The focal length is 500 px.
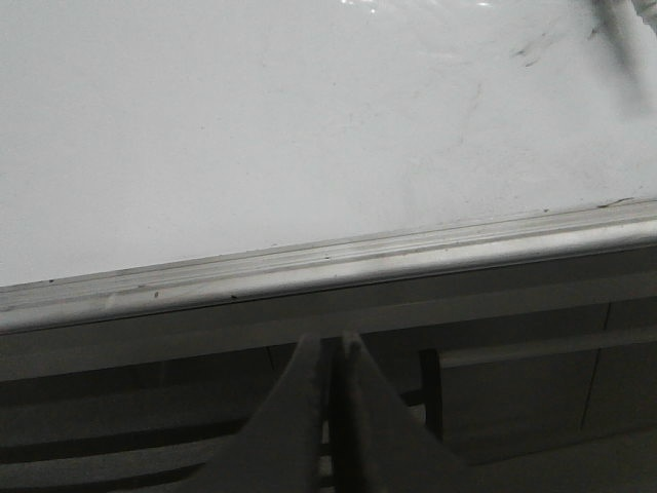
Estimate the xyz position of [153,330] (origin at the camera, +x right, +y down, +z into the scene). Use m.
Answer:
(-0.077, 0.046, 0.223)

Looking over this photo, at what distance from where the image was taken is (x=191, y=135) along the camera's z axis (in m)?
0.23

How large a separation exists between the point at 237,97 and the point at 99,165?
0.226 feet

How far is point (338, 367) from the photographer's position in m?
0.10

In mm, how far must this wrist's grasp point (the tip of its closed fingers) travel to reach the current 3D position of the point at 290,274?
103

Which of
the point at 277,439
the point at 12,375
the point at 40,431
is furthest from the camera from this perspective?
the point at 40,431

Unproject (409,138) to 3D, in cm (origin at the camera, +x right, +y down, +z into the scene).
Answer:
(3.5, -3.8, 22.0)

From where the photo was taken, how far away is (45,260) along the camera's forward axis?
227 millimetres

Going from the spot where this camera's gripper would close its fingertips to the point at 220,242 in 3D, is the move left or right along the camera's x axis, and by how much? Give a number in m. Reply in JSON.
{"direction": "left", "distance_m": 0.048}

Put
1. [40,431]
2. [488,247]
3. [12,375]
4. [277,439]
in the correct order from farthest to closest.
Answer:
[40,431]
[12,375]
[488,247]
[277,439]

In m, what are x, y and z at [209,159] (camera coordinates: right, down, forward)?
(-0.053, -0.029, 0.225)

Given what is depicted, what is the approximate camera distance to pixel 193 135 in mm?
225

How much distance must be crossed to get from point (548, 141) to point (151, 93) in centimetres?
17.4

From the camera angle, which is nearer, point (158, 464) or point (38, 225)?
point (38, 225)

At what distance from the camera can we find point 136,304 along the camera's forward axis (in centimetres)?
21.9

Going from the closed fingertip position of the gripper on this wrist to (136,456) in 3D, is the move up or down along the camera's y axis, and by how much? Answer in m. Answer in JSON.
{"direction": "down", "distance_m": 0.118}

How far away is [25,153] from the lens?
229 mm

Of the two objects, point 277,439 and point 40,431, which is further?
point 40,431

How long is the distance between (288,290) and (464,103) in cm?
11.0

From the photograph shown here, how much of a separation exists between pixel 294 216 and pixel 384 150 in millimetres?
49

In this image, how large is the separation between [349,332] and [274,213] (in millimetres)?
63

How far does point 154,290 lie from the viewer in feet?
0.73

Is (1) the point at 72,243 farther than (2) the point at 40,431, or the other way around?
(2) the point at 40,431

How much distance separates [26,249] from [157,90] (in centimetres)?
9.1

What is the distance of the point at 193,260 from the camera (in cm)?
22.3

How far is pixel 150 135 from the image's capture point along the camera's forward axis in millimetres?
226

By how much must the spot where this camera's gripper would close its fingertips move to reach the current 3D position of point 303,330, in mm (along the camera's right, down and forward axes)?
(-11, 13, 109)
